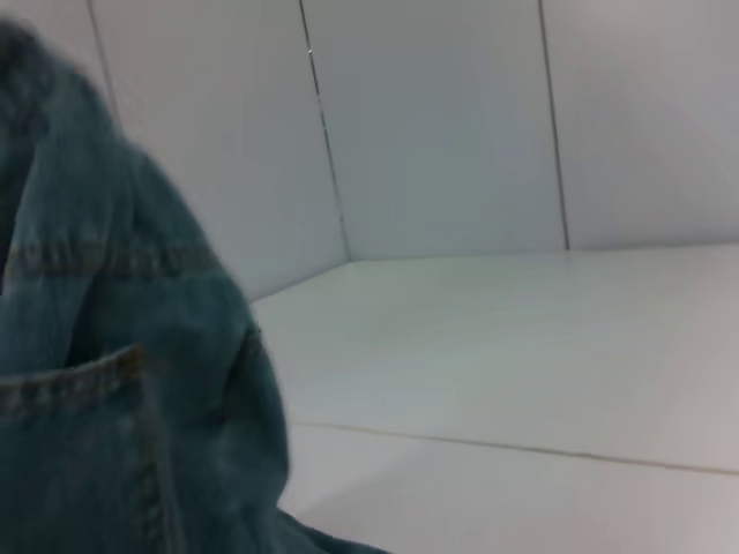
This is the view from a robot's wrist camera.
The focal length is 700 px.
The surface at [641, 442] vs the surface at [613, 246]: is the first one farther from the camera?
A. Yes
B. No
B
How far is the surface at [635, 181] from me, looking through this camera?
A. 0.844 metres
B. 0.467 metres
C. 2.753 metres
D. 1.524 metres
A
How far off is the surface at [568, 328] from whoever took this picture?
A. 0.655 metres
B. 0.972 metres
A
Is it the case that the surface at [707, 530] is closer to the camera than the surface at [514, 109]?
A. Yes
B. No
A
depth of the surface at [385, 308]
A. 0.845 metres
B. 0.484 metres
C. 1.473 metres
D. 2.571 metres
A
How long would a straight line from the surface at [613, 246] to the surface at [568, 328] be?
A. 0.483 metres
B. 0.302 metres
B
